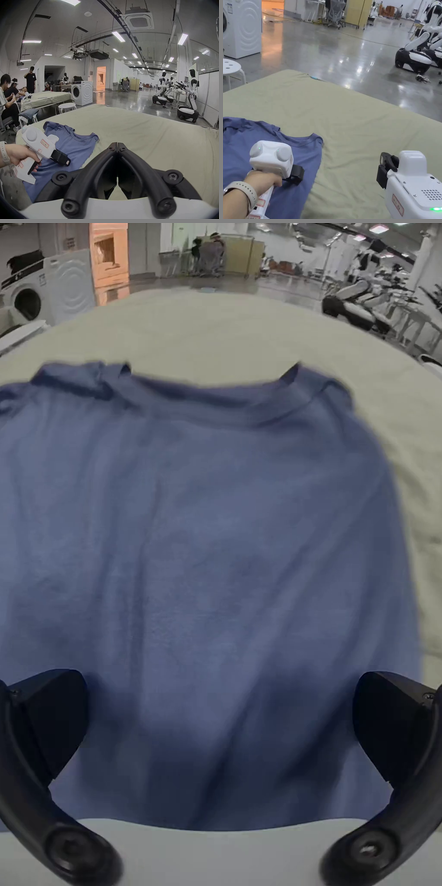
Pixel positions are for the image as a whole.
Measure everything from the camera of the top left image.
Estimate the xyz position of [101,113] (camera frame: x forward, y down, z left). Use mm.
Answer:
(902, 44, 92)

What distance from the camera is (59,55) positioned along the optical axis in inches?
206.86

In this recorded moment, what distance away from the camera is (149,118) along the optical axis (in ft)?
2.65

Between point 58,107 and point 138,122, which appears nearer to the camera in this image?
point 138,122

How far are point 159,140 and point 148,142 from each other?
0.09m

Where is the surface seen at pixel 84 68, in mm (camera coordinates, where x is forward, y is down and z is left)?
(7276, -4079, 2556)

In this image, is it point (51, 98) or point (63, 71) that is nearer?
point (51, 98)

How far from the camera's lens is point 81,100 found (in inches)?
103.52

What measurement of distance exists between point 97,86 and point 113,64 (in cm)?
264.4

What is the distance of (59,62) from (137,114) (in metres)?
7.39

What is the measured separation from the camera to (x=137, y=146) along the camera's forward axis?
0.42m

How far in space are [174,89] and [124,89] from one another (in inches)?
167.67

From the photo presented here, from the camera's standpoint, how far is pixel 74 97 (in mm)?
2763

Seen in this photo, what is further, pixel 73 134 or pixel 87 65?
pixel 87 65

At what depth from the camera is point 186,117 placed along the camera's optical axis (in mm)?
1600

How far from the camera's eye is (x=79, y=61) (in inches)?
263.59

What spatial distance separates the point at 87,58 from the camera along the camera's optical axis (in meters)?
6.82

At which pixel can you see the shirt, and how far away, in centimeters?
[75,146], 40.2 centimeters
